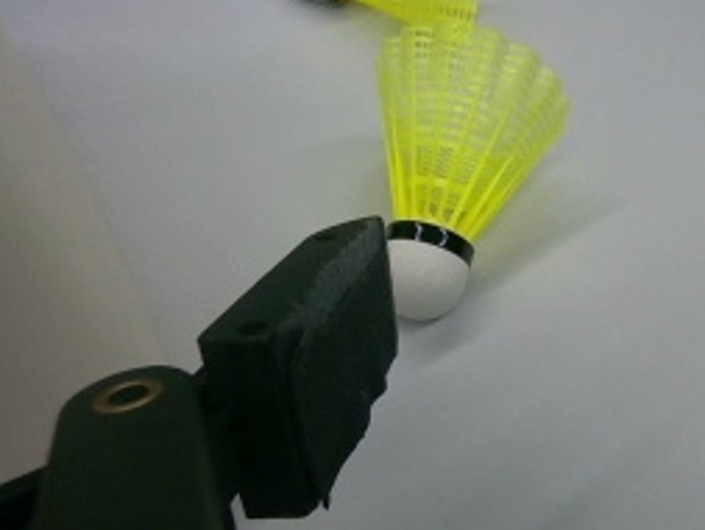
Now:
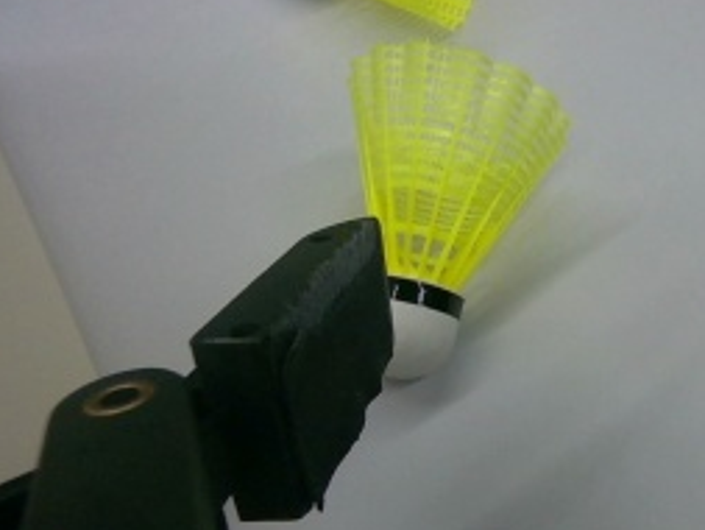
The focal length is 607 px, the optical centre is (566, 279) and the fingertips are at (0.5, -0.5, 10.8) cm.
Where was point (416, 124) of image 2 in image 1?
[441, 91]
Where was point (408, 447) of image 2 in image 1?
[423, 383]
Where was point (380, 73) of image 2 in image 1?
[409, 49]
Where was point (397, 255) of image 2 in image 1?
[417, 204]
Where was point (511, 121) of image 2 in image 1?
[522, 94]
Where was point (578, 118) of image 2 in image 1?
[577, 103]
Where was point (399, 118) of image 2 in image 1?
[426, 86]
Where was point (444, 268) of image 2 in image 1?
[459, 218]
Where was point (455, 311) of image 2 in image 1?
[467, 257]
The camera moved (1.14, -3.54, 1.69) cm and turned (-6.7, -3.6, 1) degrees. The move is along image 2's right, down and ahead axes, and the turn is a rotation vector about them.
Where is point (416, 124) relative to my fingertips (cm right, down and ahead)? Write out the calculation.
Match in image 1: (441, 91)
Lens distortion: small
With the camera's turn undone = (441, 91) rotated by (6.7, 3.6, -1) degrees = (472, 15)
Disparity in y = 15 - 124 = -109 px
Pixels from centre = 15 - 279 = -264 px
Depth = (focal length × move down - pixels from centre × move ahead) / disparity = (607 × (-3.54) - (-264) × 1.69) / (-109) = (-2148.78 - (-446.16)) / (-109) = -1702.62 / (-109) = 15.6 cm
Right of the camera = (x - centre x) × depth / focal length = (416 - 566) × 15.6 / 607 = -3.9 cm
Down from the camera = (y - centre y) × depth / focal length = (124 - 279) × 15.6 / 607 = -4.0 cm
From the fingertips = (right, down, depth) - fingertips = (-3.9, -4.0, 15.6) - (0.5, -0.5, 10.8) = (-4.4, -3.5, 4.8) cm
Between the fingers? no
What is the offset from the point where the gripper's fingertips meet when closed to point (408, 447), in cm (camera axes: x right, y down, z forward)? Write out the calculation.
Match in image 1: (423, 383)
Lens distortion: small
With the camera's turn undone = (423, 383) rotated by (6.7, 3.6, -1) degrees = (466, 312)
Disparity in y = 312 - 447 = -135 px
Pixels from centre = 312 - 279 = 33 px
Depth = (focal length × move down - pixels from centre × move ahead) / disparity = (607 × (-3.54) - 33 × 1.69) / (-135) = (-2148.78 - 55.77) / (-135) = -2204.55 / (-135) = 16.3 cm
Right of the camera = (x - centre x) × depth / focal length = (408 - 566) × 16.3 / 607 = -4.2 cm
Down from the camera = (y - centre y) × depth / focal length = (447 - 279) × 16.3 / 607 = 4.5 cm
From the fingertips = (right, down, depth) - fingertips = (-4.2, 4.5, 16.3) - (0.5, -0.5, 10.8) = (-4.7, 5.0, 5.5) cm
Between the fingers? no
